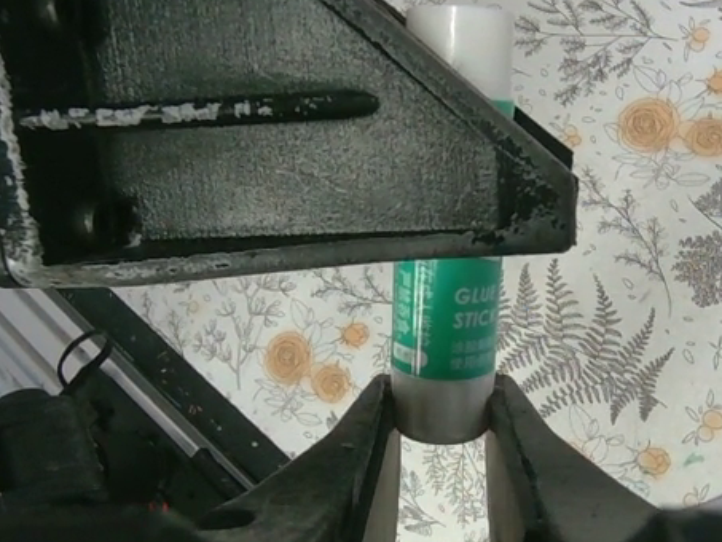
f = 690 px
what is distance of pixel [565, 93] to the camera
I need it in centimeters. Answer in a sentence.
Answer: I'd say 47.8 cm.
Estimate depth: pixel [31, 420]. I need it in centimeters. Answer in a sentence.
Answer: The camera is 43.6 cm from pixel [31, 420].
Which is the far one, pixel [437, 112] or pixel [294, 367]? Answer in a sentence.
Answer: It would be pixel [294, 367].
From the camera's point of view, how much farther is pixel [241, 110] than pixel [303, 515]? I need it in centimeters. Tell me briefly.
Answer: Roughly 3.0 cm.
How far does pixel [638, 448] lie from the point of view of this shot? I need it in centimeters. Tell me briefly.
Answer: Depth: 40.6 cm.
